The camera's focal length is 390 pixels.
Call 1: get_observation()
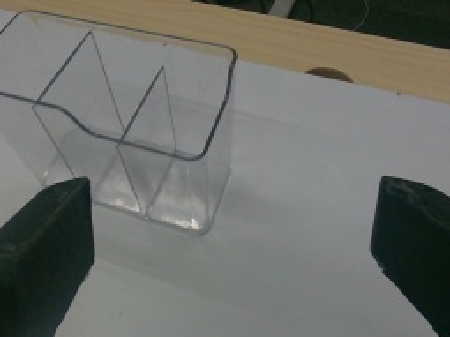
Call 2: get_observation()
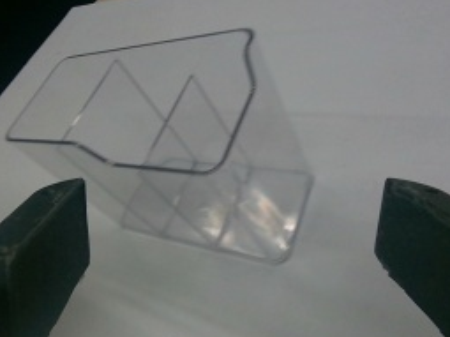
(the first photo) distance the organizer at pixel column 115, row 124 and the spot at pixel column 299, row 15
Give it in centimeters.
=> 120.7 cm.
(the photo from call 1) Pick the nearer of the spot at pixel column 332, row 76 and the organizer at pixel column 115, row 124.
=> The organizer at pixel column 115, row 124.
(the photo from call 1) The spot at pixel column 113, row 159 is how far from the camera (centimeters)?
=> 20.0 cm.
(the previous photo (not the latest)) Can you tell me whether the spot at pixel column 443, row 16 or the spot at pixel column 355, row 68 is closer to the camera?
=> The spot at pixel column 355, row 68.
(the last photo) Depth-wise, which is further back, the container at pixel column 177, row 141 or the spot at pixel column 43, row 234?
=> The container at pixel column 177, row 141.
